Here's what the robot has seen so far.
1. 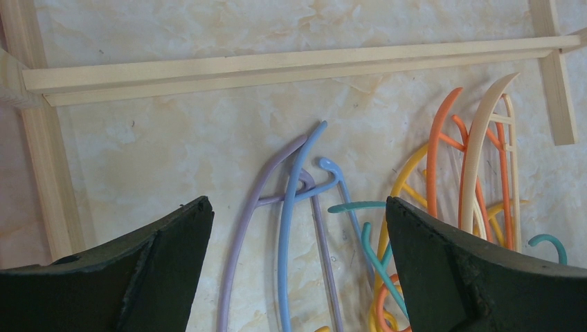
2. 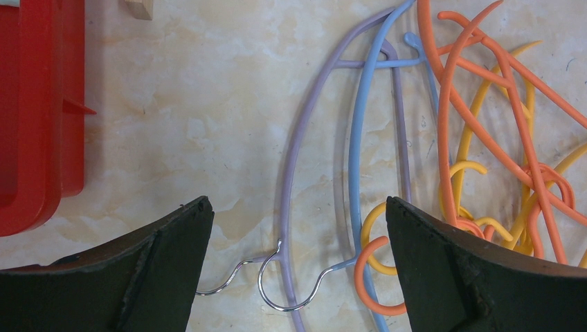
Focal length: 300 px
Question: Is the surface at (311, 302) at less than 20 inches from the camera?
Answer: Yes.

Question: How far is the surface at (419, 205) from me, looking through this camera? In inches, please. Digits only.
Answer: 10.6

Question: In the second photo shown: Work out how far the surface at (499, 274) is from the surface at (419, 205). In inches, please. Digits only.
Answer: 8.5

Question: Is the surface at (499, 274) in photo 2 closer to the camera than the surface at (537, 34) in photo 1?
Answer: Yes.

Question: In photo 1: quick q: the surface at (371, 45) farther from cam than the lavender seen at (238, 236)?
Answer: Yes.

